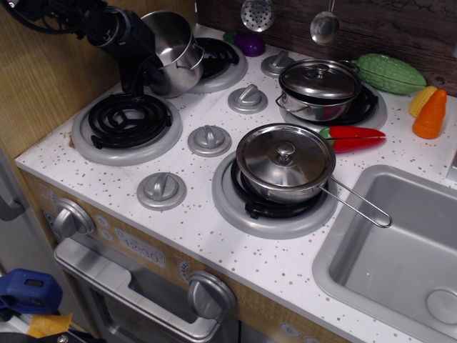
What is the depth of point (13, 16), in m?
0.337
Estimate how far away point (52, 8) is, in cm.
33.7
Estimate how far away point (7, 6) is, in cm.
33.5
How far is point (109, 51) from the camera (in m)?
0.478
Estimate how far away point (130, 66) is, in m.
0.498
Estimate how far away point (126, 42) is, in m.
0.459
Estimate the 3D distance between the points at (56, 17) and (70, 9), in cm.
1.8
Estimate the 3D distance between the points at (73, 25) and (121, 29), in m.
0.048
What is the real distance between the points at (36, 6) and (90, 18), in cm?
9.7
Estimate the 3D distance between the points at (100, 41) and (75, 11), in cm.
5.8
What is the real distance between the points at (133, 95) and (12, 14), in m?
0.187
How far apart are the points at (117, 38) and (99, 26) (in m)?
0.023
